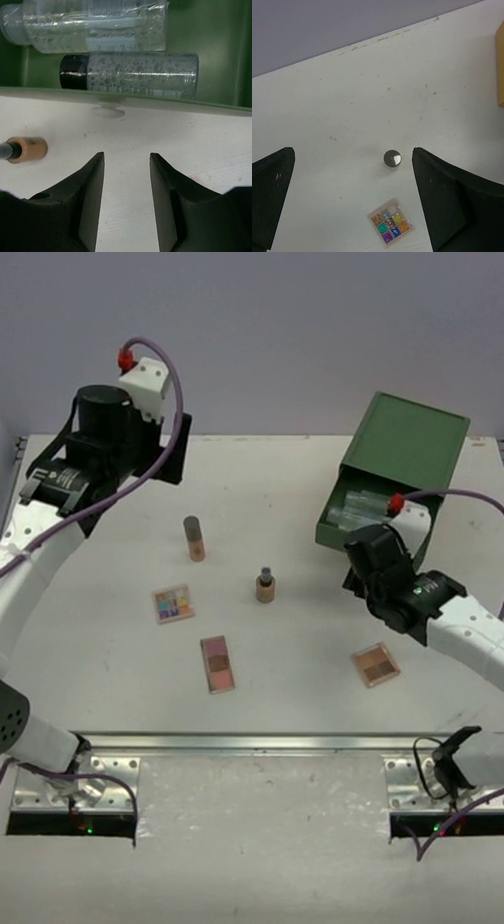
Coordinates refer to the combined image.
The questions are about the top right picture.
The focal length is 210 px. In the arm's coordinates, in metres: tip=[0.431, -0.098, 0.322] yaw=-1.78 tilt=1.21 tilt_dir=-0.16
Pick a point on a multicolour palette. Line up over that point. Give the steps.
Multicolour palette: at (392, 226)
Spot straight below the gripper: (377, 181)
Offset right in the image ≈ 0.029 m
Offset up in the image ≈ -0.090 m
Image right, in the arm's axes = (cos(yaw), sin(yaw)) = (cos(-1.78), sin(-1.78)) = (-0.208, -0.978)
Image up, in the arm's axes = (-sin(yaw), cos(yaw)) = (0.978, -0.208)
Move = offset right × image right + offset up × image up = 0.029 × (-0.208, -0.978) + (-0.090) × (0.978, -0.208) = (-0.094, -0.010) m
New position = tip + move = (0.431, -0.098) + (-0.094, -0.010) = (0.337, -0.108) m
Distance to move = √((-0.094)² + (-0.010)²) = 0.095 m
Already lined up (within 0.02 m)? 0.095 ≥ 0.02, so no
